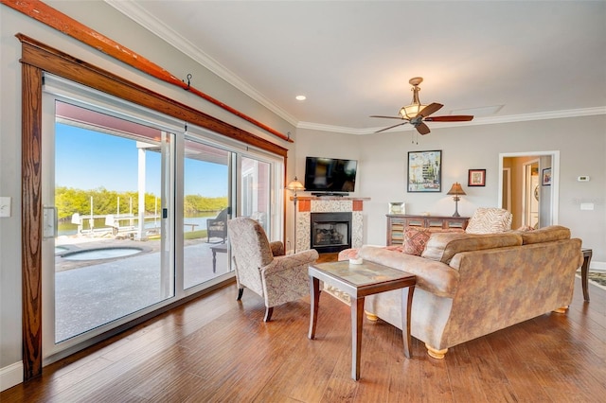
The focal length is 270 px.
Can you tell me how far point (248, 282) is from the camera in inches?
113

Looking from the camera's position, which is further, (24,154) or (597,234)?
(597,234)

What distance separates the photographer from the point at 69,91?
1.94m

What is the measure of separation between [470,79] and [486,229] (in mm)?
2270

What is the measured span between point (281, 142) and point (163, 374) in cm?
405

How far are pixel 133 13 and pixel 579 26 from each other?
4128 millimetres

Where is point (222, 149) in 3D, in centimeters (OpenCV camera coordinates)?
(-113, -72, 369)

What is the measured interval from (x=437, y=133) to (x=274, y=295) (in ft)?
16.4

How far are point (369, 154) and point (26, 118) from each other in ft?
18.6

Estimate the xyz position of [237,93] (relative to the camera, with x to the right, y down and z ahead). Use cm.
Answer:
(-94, -155, 379)

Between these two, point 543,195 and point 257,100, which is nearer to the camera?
point 257,100

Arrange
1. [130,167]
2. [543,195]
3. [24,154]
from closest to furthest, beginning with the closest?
[24,154]
[130,167]
[543,195]

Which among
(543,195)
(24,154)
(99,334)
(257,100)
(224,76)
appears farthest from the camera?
(543,195)

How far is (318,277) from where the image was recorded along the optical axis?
2180mm

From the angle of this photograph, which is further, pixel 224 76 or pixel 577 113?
pixel 577 113

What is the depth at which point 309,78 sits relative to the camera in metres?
3.70

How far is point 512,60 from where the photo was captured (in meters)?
3.12

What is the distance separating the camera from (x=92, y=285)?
94.0 inches

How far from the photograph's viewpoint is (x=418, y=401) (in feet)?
5.22

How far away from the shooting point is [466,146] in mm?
5477

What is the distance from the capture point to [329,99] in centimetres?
445

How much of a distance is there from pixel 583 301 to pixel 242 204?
452cm

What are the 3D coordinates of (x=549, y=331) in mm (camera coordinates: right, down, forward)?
(2281, 1204, 2451)
